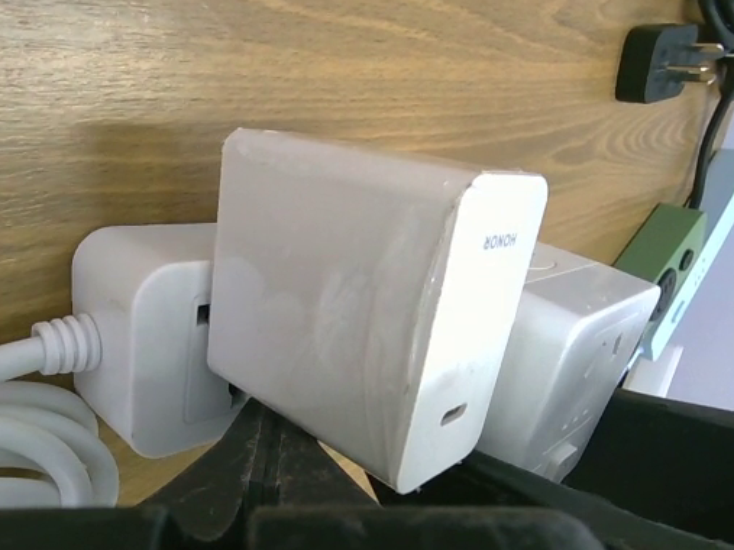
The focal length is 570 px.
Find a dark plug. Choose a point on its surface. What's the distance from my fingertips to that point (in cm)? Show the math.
Where the fingertips would meet: at (274, 405), depth ≈ 14.9 cm
Dark plug: at (663, 57), depth ≈ 27.3 cm
Forward = object depth − fingertip depth = 27.3 − 14.9 = 12.4 cm
Right of the fingertips ≈ 18.5 cm
Down from the fingertips ≈ -15.6 cm
Straight-line distance = √(forward² + right² + down²) = √(12.4² + 18.5² + (-15.6)²) = 27.2 cm
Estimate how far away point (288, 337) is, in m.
0.104
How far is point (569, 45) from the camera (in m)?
0.244
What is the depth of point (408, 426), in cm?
9.1
